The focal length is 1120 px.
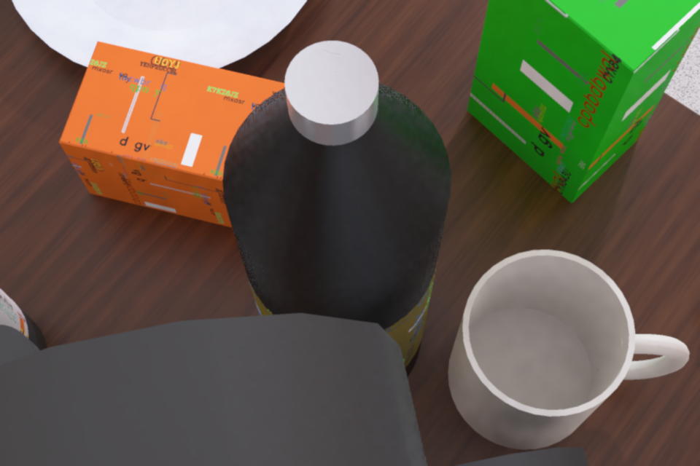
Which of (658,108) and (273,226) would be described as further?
(658,108)

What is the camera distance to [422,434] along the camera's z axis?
0.630m

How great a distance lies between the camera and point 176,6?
0.722 metres

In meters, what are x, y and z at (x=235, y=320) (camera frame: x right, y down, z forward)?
(-0.022, 0.016, 0.212)

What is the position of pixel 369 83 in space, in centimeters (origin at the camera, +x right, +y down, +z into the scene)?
(0.6, -4.8, 35.8)

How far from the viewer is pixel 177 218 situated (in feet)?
2.218

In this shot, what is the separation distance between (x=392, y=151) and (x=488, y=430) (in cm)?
26.3

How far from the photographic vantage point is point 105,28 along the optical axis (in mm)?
712

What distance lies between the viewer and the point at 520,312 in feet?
2.131

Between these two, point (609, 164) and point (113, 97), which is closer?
point (113, 97)

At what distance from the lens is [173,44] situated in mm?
707

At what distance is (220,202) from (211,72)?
0.073 metres

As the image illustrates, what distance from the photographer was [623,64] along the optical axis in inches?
20.58

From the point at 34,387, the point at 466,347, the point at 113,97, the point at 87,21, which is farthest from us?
the point at 87,21

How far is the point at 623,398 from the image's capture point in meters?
0.636

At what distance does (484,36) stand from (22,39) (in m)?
0.304

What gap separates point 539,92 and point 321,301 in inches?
9.01
